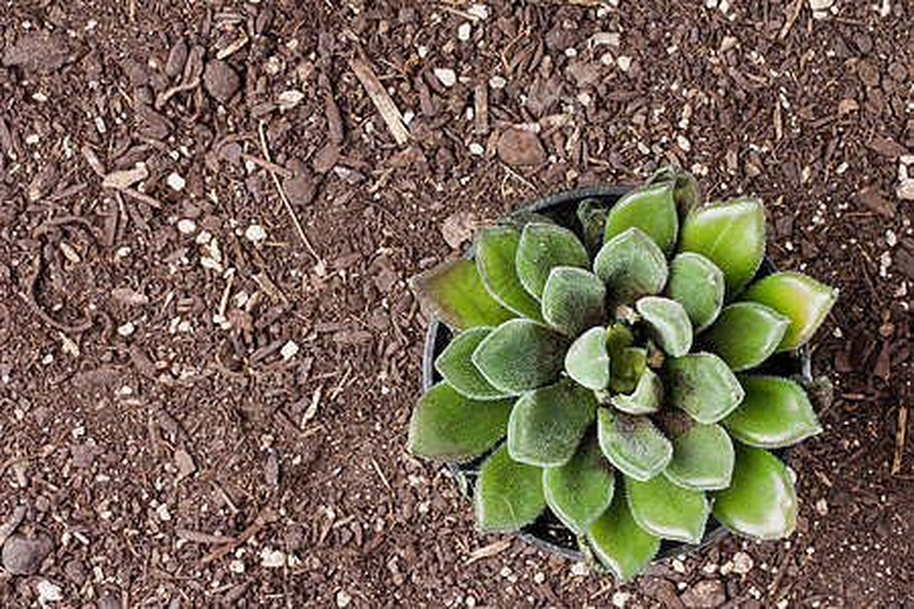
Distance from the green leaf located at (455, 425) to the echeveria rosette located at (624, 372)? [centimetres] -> 4.6 centimetres
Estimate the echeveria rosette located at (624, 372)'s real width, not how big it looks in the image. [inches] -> 3.5 inches
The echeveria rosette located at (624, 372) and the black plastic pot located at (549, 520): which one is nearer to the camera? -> The echeveria rosette
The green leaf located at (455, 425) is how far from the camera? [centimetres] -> 34.3 centimetres
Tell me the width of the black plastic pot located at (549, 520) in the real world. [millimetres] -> 106 millimetres
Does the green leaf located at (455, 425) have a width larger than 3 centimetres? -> Nope
